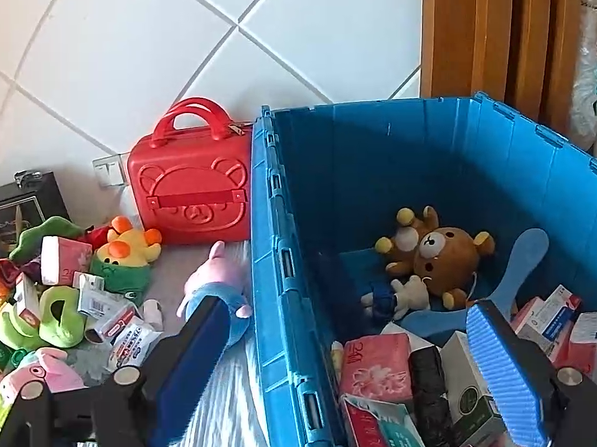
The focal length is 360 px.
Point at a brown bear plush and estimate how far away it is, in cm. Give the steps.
Position in the image: (449, 254)
Edges: (432, 294), (464, 231)
Size in the image = sqrt((464 - 432)^2 + (294 - 231)^2) = 71 px
Actual size: about 11.7 cm
Distance = focal length * actual size / size in the image = 360 * 11.7 / 71 = 59.3 cm
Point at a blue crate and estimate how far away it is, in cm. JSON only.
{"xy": [334, 172], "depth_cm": 62.9}
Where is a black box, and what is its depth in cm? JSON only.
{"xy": [46, 201], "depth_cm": 65.8}
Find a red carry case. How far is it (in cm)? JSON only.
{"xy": [190, 177], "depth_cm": 64.0}
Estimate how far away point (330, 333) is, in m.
0.532
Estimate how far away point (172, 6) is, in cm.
63.7
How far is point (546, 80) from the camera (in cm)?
88.1
